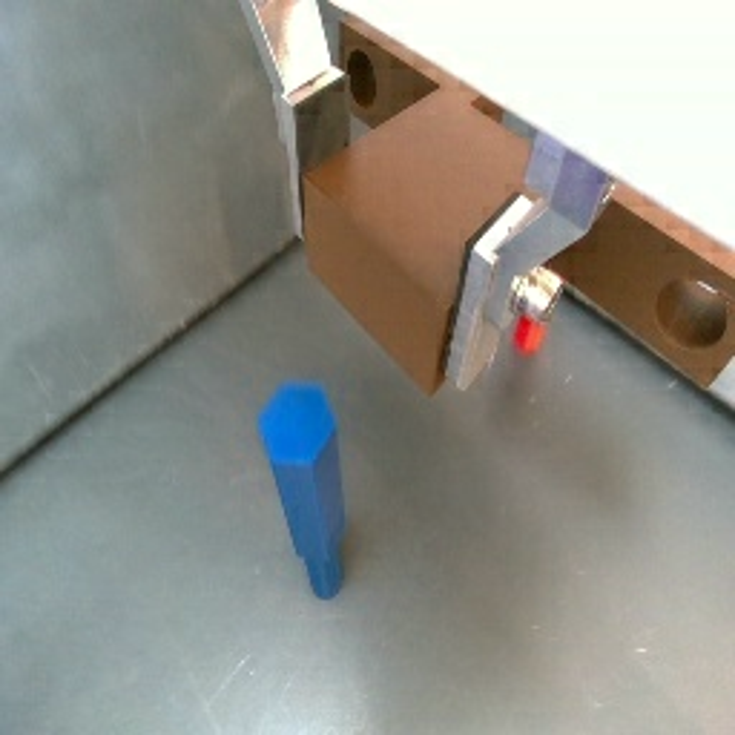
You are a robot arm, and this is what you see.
Tell me the distance between the camera and the blue peg. A rough figure will do. Write numbers in words.
Answer: Thirteen centimetres.
What distance is the surface at (480, 549) from the camera at? A rough figure will do. Write numbers in words.
Answer: Twenty-one centimetres.
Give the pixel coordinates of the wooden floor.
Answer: Can't see any wooden floor.
How far is the surface at (561, 455) from me, looking through this camera? A rough figure will do. Write numbers in words.
Answer: Twenty-three centimetres.
